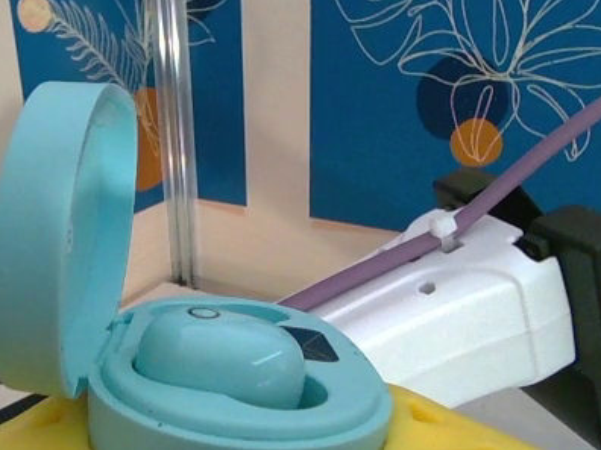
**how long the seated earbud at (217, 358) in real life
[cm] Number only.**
2.1

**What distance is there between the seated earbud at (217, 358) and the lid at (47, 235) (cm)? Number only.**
2.5

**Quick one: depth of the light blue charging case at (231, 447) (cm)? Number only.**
6.0

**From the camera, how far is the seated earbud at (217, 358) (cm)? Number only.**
7.0

